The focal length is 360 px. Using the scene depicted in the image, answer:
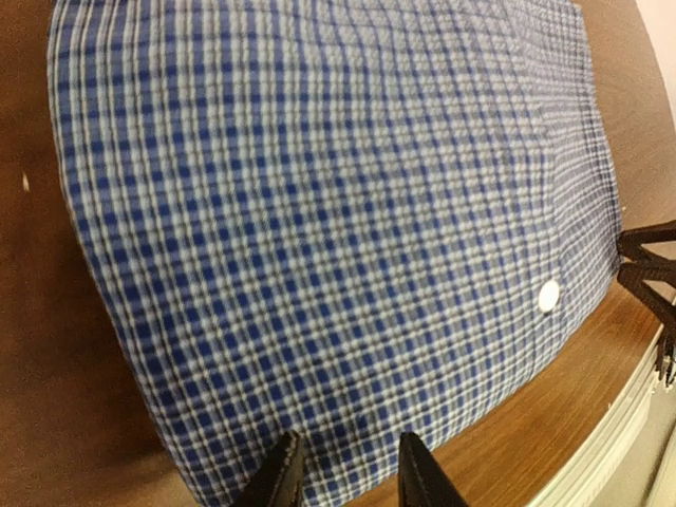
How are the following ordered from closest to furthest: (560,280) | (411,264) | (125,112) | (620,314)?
1. (125,112)
2. (411,264)
3. (560,280)
4. (620,314)

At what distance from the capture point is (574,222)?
16.0 cm

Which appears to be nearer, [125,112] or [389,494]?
[125,112]

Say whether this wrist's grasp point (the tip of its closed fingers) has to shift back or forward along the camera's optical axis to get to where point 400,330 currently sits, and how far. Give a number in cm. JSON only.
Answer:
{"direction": "forward", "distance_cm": 1.9}

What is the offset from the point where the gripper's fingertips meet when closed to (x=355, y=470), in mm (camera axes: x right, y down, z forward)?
(2, 15, 11)

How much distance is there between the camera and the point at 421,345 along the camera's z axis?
0.374ft

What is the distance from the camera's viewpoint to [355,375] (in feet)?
0.347

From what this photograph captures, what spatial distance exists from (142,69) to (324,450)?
123mm

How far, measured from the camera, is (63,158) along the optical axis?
6.9 cm

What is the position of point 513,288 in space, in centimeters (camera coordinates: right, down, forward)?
(6.5, 1.0, 12.8)

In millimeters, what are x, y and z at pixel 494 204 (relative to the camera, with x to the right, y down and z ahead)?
(55, -22, 123)

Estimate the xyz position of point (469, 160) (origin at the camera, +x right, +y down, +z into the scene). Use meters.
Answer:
(0.044, -0.037, 0.119)

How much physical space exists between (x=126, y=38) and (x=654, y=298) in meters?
0.277

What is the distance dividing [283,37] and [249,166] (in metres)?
0.040

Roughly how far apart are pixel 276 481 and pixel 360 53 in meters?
0.121

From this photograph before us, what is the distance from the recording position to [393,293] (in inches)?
4.40

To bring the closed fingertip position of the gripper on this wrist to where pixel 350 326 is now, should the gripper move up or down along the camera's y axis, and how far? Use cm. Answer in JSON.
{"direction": "up", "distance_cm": 3.4}

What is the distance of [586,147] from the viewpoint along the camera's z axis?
0.581 feet

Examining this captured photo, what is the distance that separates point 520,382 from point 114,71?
182mm

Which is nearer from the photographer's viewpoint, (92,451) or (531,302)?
(92,451)

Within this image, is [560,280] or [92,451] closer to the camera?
[92,451]

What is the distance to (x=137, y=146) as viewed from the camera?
78mm

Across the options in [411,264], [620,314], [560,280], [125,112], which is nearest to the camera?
[125,112]

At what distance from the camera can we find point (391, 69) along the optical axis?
0.107 metres

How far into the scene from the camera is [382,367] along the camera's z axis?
10.9cm

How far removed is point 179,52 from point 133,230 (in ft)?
0.162

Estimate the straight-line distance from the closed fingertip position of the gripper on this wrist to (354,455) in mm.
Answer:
15
